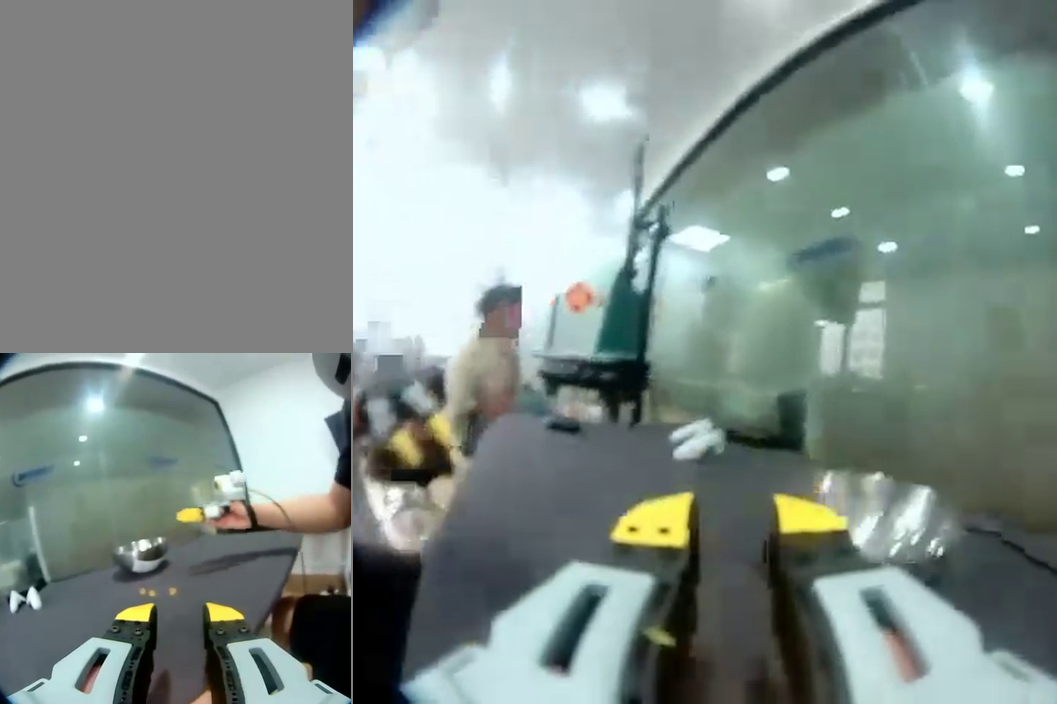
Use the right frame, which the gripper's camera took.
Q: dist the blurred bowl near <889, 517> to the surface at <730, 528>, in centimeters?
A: 19.3 cm
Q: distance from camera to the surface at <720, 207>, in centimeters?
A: 134.6 cm
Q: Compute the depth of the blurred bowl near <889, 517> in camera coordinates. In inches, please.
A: 10.1 in
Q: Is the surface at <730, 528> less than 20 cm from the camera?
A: nope
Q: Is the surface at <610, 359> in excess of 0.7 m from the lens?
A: yep
